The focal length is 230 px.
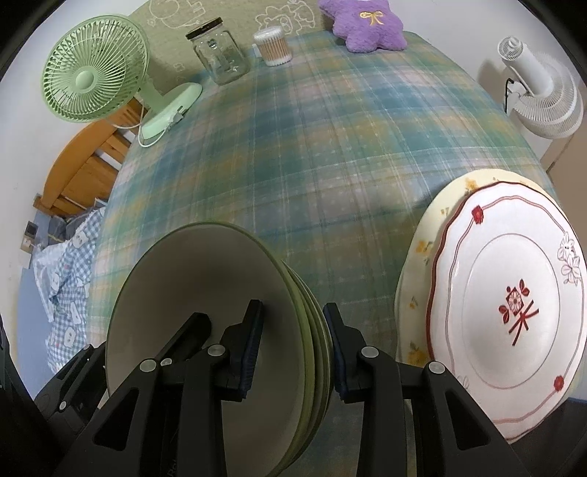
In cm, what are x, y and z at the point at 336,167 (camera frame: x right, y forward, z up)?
(4.3, 20.2, 8.0)

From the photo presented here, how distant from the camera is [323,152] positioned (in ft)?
0.695

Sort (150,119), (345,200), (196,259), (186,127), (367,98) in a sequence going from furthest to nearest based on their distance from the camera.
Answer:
(150,119) → (186,127) → (367,98) → (345,200) → (196,259)

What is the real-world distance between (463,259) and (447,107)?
0.223 metres

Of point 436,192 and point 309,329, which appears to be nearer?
point 309,329

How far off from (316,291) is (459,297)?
104mm

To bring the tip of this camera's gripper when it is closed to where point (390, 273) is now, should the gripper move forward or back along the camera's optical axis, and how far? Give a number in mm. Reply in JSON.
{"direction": "forward", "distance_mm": 30}

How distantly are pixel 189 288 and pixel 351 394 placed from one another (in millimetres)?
104

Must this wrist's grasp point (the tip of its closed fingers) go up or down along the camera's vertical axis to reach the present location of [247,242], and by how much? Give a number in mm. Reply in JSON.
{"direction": "up", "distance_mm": 40}

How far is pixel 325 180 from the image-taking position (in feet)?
0.658

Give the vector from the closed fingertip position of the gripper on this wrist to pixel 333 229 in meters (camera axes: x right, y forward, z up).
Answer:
(0.033, 0.055, 0.055)

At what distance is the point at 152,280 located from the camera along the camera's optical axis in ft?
0.366

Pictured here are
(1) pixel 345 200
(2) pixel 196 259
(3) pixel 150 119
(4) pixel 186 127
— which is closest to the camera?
(2) pixel 196 259

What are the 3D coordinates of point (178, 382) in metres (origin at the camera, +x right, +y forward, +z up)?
(-0.040, 0.062, -0.046)

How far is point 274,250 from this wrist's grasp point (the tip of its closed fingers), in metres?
0.075

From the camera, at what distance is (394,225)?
0.555 ft

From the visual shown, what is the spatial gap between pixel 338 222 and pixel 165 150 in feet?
1.036

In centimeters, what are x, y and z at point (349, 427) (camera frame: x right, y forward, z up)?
(4.4, 12.9, -13.4)

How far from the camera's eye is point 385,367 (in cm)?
6.5

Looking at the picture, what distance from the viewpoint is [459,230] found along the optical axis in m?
0.105

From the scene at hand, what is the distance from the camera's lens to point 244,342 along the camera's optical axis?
3.16 inches

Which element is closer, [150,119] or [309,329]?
[309,329]

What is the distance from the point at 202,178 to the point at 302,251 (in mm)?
162

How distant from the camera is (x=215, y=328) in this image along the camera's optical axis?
0.130 meters

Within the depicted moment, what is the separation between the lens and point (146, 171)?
311 millimetres

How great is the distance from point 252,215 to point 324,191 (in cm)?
7.1

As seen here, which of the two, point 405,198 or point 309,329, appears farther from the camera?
point 405,198
